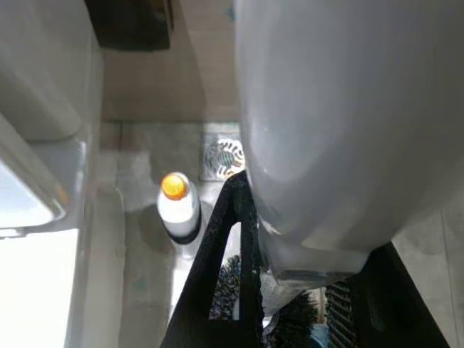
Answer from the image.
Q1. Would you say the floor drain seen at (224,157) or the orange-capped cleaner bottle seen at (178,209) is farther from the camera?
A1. I think the floor drain.

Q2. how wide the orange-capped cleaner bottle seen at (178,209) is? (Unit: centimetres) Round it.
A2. The orange-capped cleaner bottle seen at (178,209): about 6cm.

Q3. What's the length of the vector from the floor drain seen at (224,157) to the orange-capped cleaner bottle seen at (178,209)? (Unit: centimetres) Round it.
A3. Approximately 31cm.

